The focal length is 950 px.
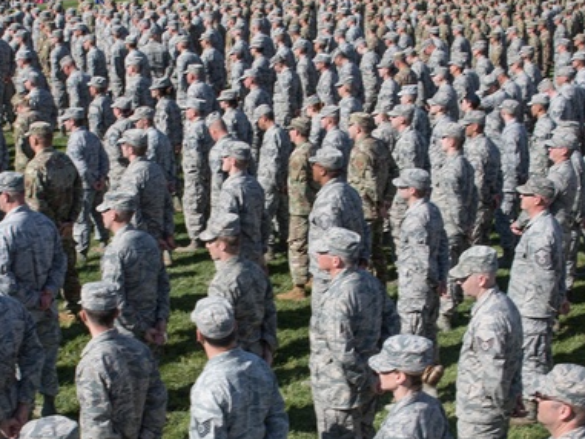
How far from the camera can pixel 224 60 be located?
25.5 meters

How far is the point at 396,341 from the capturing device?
548 centimetres

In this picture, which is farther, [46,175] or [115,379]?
[46,175]

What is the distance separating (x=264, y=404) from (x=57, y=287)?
348cm

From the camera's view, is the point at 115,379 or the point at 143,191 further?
the point at 143,191

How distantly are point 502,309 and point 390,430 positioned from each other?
2009mm

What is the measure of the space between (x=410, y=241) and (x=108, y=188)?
6141 millimetres

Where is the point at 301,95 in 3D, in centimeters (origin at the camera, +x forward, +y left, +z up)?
(2066, -17, 261)

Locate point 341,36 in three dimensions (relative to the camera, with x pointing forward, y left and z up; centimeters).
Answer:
(2943, -143, 547)

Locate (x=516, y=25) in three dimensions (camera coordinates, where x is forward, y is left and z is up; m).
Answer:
(28.99, -6.49, 5.61)

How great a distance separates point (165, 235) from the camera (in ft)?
36.1

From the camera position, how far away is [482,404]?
6779 mm

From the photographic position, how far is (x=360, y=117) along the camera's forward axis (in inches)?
490

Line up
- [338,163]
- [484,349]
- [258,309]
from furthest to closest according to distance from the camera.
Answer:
[338,163] → [258,309] → [484,349]

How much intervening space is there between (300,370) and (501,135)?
5826 mm

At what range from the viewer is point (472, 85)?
62.2 ft

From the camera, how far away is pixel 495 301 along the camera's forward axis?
277 inches

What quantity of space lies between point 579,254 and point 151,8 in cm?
2274

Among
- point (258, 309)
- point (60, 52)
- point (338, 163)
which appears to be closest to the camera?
point (258, 309)

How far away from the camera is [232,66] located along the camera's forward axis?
74.3ft

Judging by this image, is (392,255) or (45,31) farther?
(45,31)

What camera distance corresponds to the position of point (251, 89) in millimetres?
18037

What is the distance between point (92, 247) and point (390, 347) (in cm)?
945
